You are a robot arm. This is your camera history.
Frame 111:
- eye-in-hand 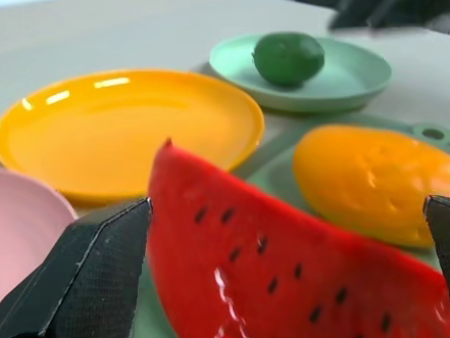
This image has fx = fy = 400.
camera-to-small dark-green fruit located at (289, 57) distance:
380 millimeters.
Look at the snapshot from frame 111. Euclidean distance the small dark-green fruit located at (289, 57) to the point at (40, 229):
264 millimeters.
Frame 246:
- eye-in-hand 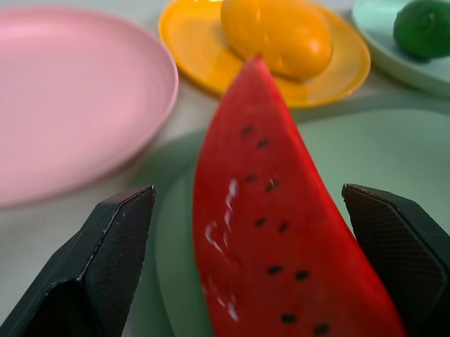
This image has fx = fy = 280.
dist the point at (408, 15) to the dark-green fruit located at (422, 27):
20 millimeters.
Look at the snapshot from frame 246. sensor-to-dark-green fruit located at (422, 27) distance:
259 millimeters.
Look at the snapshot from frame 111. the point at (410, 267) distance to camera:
108 millimeters.
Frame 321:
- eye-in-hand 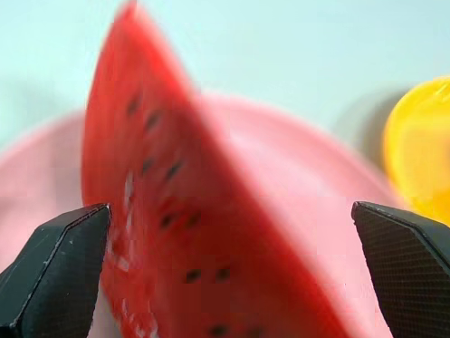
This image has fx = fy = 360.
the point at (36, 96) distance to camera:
192 millimeters.
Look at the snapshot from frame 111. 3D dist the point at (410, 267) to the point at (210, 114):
268 millimeters.
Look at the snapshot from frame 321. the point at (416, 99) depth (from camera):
242 millimeters.
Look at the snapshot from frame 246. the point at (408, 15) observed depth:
268 millimeters.
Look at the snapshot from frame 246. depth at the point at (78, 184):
158 millimeters.
